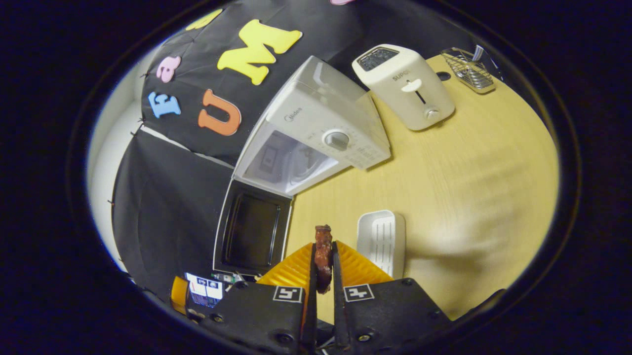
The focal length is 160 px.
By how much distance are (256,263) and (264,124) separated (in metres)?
0.471

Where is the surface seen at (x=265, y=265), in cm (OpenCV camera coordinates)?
(-17.8, 32.0, 43.9)

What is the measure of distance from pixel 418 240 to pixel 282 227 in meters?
0.432

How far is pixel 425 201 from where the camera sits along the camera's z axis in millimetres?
213

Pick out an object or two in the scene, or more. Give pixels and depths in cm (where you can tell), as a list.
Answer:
- white ribbed tray [382, 239]: 23.7 cm
- table [469, 172]
- microwave [321, 128]: 22.8 cm

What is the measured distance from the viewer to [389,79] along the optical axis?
16.6cm

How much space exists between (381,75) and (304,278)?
11.15 inches

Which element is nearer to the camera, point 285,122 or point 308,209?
point 285,122

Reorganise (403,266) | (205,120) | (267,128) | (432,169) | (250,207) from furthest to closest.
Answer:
(205,120)
(250,207)
(267,128)
(432,169)
(403,266)

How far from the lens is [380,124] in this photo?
306 mm

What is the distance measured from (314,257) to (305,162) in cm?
41.0

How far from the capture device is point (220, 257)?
1.197 feet

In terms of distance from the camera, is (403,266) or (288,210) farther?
(288,210)

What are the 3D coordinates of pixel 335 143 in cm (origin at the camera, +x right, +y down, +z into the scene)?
(2.8, -6.9, 24.7)

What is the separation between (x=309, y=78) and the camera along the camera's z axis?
0.193 metres

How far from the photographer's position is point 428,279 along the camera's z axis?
0.475 ft

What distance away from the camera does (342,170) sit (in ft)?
1.395

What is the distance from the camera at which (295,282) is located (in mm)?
76
